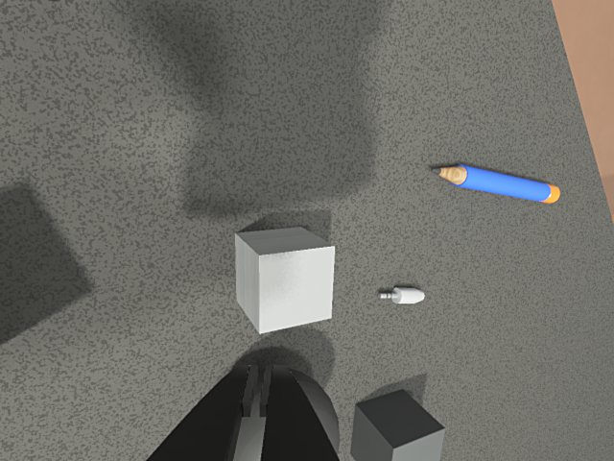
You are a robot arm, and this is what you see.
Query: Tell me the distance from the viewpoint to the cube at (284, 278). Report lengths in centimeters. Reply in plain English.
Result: The cube at (284, 278) appears at a camera distance of 17.3 centimeters.
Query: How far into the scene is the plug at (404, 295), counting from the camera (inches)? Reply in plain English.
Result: In camera coordinates, the plug at (404, 295) has a depth of 9.9 inches.
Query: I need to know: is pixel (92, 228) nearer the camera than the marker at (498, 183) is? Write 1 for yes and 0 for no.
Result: 1
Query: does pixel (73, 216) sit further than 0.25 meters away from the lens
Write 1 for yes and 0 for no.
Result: 0
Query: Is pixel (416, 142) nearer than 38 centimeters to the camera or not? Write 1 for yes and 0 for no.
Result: 1
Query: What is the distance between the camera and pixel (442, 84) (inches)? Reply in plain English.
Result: From the viewpoint of this photo, pixel (442, 84) is 9.2 inches away.
